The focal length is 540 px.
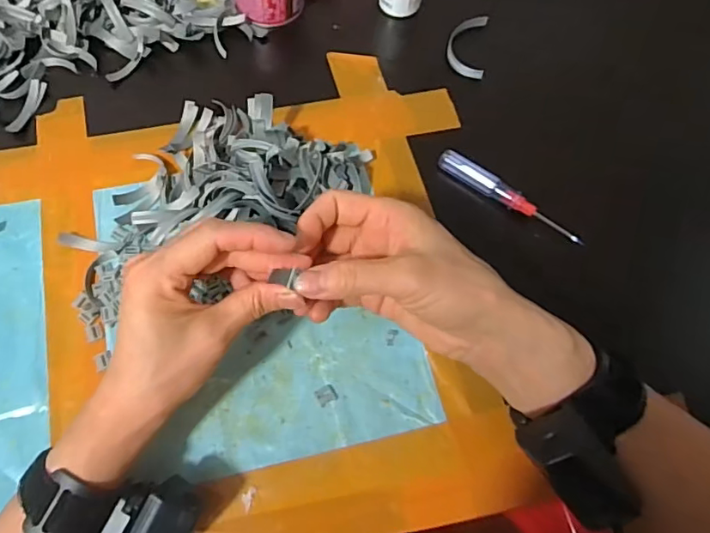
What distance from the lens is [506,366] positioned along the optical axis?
1.077 ft

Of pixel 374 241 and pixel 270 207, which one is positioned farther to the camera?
pixel 270 207

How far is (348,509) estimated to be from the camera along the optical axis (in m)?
0.347

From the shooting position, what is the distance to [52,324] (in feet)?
1.193

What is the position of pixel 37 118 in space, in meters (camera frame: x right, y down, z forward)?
(-0.277, -0.129, 0.435)

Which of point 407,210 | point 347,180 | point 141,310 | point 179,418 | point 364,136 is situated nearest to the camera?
point 141,310

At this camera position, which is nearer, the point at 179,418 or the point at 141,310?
the point at 141,310

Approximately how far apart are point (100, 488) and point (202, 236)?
0.486ft

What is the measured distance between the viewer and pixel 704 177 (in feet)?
1.829

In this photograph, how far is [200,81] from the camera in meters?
0.494

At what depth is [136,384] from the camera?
0.270 metres

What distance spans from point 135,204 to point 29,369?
0.145 metres

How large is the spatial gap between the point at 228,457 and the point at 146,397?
9.9cm

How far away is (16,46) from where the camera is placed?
0.451 meters

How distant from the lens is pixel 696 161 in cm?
56.7

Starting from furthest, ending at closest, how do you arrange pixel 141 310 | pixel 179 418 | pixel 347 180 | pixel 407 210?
pixel 347 180 > pixel 179 418 > pixel 407 210 > pixel 141 310

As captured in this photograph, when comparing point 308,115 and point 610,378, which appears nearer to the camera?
point 610,378

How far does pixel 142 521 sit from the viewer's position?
0.286 m

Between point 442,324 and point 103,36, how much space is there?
1.313ft

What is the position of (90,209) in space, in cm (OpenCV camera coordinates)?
(-21.3, -4.6, 40.8)

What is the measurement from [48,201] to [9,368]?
136mm

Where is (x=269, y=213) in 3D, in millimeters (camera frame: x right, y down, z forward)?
(-64, -39, 391)

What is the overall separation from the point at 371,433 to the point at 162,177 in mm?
249
